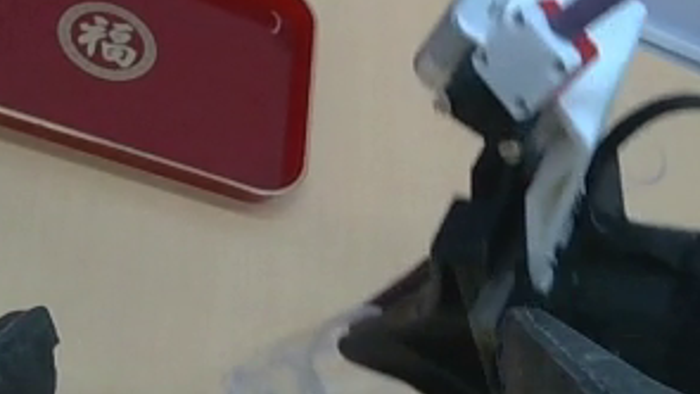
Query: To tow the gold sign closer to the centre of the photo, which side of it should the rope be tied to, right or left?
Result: right
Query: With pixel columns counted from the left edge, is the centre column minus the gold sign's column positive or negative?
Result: positive
